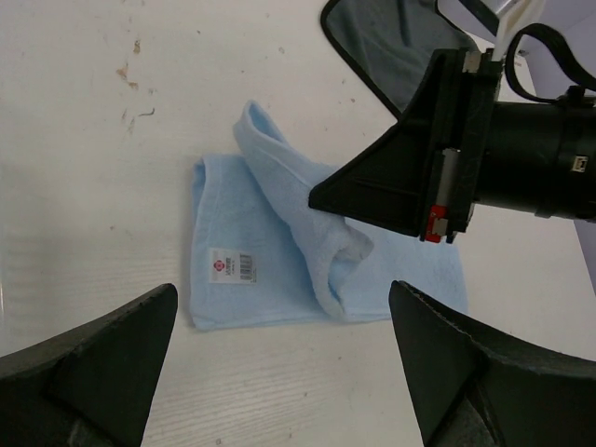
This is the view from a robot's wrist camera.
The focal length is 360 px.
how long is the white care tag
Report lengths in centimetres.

Roughly 4.3 cm.

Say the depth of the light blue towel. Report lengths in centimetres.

It's 34.0 cm away.

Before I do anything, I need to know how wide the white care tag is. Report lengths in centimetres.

That'd be about 2.9 cm.

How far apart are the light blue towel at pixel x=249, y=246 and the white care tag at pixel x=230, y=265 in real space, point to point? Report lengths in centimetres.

Approximately 2.6 cm.

